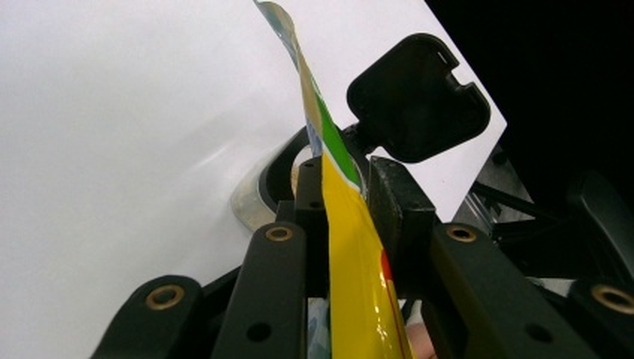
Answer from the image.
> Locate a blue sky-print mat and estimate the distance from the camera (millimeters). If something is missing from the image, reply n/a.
n/a
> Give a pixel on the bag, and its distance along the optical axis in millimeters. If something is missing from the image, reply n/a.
x=359, y=262, 73 millimetres
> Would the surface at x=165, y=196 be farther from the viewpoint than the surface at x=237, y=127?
No
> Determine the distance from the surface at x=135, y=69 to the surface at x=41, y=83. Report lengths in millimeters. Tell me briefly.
Between the surface at x=135, y=69 and the surface at x=41, y=83, the distance is 58 millimetres.
